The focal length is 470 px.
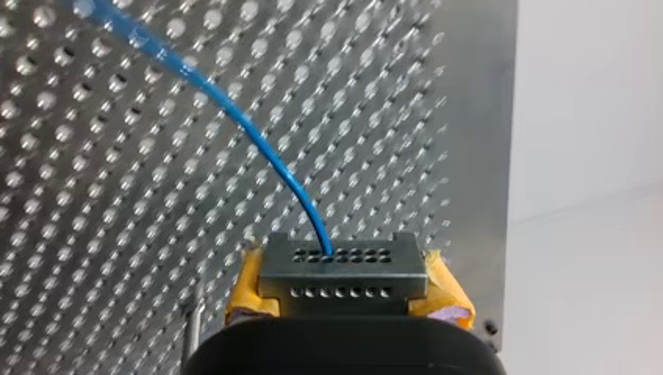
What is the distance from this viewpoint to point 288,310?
118mm

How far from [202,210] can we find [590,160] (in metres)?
0.29

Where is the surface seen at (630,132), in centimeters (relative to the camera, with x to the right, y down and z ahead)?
(22.4, -5.2, 35.6)

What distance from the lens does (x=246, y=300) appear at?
11.3cm

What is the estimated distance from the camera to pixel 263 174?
1.018 feet

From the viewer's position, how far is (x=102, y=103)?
26.7cm

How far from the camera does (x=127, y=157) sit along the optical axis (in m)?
0.29

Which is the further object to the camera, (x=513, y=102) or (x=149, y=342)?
(x=149, y=342)

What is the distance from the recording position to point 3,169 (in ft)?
0.91

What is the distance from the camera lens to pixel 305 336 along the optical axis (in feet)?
0.27

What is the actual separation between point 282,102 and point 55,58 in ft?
0.40

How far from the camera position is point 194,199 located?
0.31 m

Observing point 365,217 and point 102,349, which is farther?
point 102,349

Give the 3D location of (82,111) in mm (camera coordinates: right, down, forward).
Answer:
(-142, -50, 268)

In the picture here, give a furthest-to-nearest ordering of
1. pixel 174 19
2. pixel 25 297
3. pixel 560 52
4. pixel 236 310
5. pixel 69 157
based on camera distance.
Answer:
pixel 25 297
pixel 560 52
pixel 69 157
pixel 174 19
pixel 236 310

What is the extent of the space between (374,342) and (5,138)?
0.28 meters

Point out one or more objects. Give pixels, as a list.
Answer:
- thin blue cable (266, 157)

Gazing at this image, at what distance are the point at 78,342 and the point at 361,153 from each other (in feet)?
0.86
